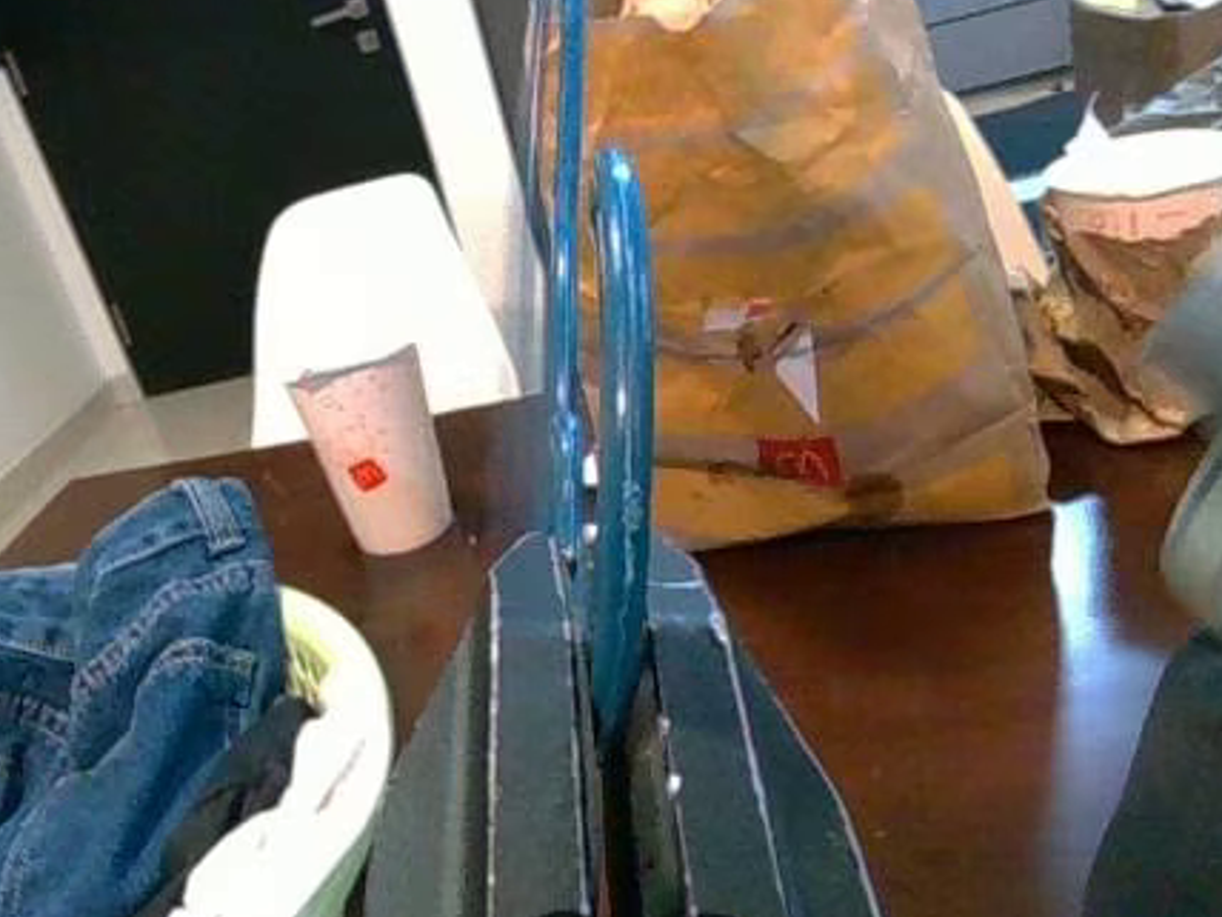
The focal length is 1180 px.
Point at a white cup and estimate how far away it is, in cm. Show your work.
Position in the image: (366, 412)
Endpoints: (352, 367), (402, 551)
Apparent size = √((402 − 352)² + (551 − 367)²) = 191 px
Physical size ≈ 11.1 cm
Distance from the camera = focal length × physical size / apparent size = 1180 × 11.1 / 191 = 68.6 cm
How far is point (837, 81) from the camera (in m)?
0.451
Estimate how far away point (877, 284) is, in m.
0.476
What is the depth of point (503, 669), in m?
0.083
